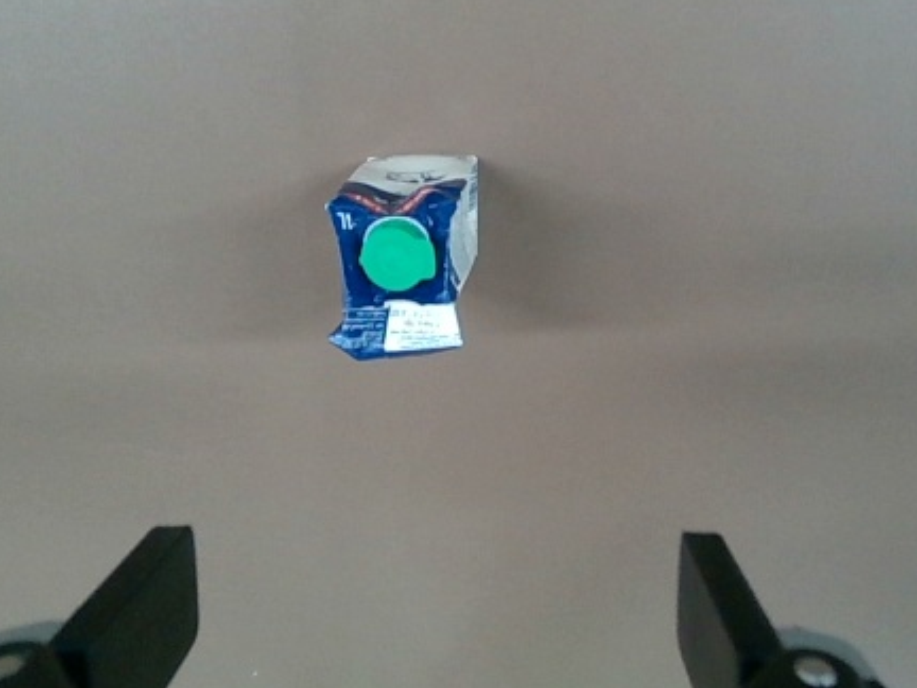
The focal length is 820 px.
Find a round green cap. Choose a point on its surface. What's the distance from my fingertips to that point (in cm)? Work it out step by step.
Where the fingertips would meet: at (445, 553), depth ~ 16.4 cm
Round green cap: at (398, 249), depth ~ 37.1 cm
Forward = object depth - fingertip depth = 37.1 - 16.4 = 20.7 cm
Right of the fingertips ~ -3.5 cm
Down from the fingertips ~ -6.2 cm
Total distance = sqrt(forward**2 + right**2 + down**2) = sqrt(20.7**2 + (-3.5)**2 + (-6.2)**2) = 21.9 cm
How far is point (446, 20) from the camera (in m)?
0.537
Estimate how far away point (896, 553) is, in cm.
62.5
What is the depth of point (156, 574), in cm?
13.2
